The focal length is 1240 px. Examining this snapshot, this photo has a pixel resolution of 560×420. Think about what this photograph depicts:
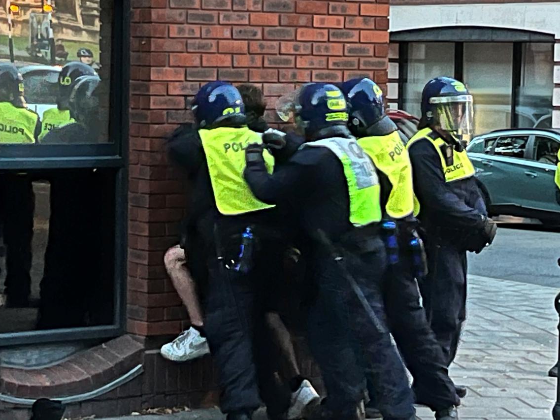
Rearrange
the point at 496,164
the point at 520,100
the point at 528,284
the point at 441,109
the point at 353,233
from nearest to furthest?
the point at 353,233 → the point at 441,109 → the point at 528,284 → the point at 496,164 → the point at 520,100

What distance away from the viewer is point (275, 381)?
6.77 meters

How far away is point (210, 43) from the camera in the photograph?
704 cm

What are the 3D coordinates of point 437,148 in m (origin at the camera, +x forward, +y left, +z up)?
(6.99, -0.89, 0.35)

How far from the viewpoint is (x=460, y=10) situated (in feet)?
81.6

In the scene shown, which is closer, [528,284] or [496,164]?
[528,284]

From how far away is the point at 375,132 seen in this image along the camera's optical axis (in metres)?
6.56

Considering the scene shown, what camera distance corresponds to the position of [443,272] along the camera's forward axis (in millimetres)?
7146

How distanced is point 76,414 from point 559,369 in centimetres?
261

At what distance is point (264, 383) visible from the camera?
6765 mm

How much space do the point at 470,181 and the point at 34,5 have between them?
270 centimetres

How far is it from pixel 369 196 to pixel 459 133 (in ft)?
4.50

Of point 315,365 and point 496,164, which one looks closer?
point 315,365

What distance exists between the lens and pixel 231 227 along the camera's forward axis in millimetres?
6412

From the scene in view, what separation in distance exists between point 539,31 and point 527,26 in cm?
26

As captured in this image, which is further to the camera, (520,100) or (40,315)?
(520,100)

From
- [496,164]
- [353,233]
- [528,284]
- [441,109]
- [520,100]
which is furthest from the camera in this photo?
[520,100]

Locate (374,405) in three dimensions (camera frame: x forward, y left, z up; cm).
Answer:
(661, -50, -105)

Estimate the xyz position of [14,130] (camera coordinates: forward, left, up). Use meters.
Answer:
(6.78, 1.46, 0.44)

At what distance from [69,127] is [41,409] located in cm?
183

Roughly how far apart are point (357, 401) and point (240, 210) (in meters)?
1.15

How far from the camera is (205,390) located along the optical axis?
23.6 feet

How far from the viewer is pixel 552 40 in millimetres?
23675
